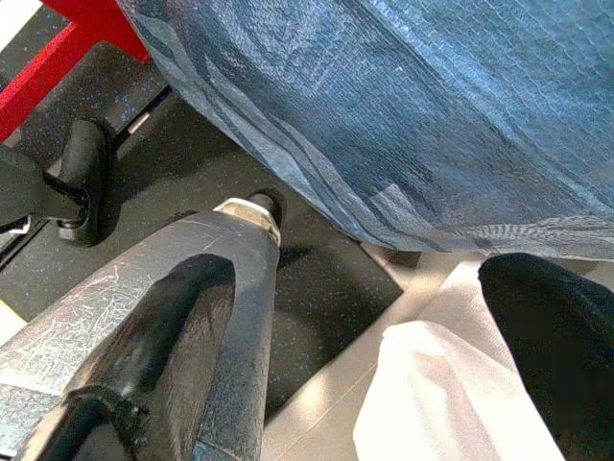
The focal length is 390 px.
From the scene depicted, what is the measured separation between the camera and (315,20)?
0.131 meters

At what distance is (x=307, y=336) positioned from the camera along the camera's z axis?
2.086 ft

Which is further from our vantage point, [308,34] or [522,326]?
[308,34]

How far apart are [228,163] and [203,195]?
61 millimetres

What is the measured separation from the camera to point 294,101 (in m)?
0.181

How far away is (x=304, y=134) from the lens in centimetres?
20.8

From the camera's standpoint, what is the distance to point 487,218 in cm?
16.3

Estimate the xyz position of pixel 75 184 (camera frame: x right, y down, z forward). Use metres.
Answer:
(-0.322, -0.058, 0.544)

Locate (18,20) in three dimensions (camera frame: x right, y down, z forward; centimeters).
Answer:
(-40.6, -29.1, 55.4)

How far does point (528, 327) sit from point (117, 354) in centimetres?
8.0

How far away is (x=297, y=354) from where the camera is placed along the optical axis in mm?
643

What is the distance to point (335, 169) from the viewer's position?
0.722ft

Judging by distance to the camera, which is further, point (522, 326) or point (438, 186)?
point (438, 186)

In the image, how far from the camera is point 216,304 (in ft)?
0.278

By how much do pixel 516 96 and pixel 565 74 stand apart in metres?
0.012

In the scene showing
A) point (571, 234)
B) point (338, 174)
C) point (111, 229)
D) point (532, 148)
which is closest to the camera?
point (532, 148)

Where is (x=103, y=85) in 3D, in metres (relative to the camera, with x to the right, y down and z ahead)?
(-0.293, -0.203, 0.563)

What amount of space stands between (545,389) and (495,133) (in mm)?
73

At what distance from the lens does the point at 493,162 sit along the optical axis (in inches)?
5.11

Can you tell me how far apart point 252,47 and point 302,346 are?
1.791 ft

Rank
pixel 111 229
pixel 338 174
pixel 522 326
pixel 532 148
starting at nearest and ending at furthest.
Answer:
pixel 522 326, pixel 532 148, pixel 338 174, pixel 111 229

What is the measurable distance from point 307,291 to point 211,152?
0.260m
